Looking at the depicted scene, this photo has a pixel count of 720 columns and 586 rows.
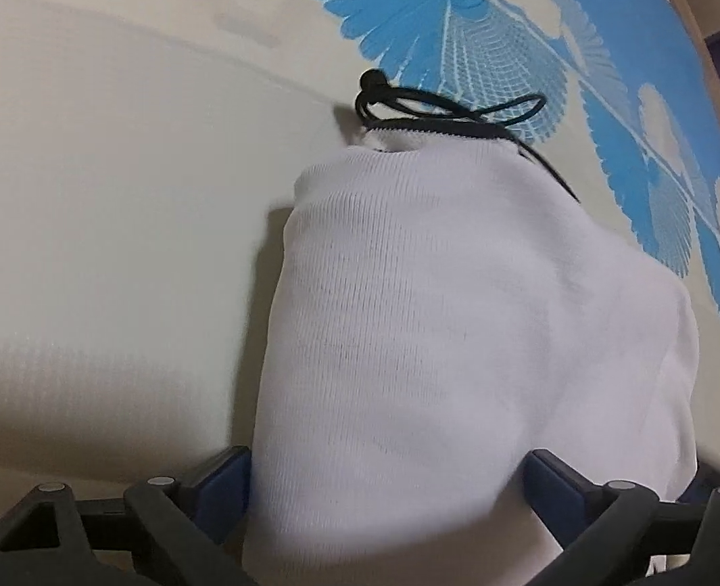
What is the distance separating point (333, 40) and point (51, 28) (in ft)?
0.48

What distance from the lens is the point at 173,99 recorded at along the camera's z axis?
0.19 m

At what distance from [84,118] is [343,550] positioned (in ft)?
0.57

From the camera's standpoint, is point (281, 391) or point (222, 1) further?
point (222, 1)

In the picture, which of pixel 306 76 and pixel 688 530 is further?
pixel 306 76

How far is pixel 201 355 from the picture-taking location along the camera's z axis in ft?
0.57

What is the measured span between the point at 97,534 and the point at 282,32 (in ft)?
0.75

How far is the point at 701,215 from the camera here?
2.086ft

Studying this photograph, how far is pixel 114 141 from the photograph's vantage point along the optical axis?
0.17 m

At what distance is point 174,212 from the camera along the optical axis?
0.590 ft

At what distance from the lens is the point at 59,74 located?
0.16m

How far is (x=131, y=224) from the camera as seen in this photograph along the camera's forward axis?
0.17 m

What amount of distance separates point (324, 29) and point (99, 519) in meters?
0.25

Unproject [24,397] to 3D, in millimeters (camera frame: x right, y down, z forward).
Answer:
(-109, 31, 133)

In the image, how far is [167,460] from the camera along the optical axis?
0.16 meters

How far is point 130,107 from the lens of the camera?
17.6 centimetres

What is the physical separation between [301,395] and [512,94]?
30.7cm

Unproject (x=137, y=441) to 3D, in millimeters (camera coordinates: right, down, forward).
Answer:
(-76, 48, 153)

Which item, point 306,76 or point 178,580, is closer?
point 178,580

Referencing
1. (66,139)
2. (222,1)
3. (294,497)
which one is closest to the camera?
(294,497)

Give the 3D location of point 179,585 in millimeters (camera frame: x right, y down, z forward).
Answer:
(-29, 45, 66)

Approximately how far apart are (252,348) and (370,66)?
0.17m

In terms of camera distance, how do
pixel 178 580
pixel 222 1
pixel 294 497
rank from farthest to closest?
1. pixel 222 1
2. pixel 294 497
3. pixel 178 580
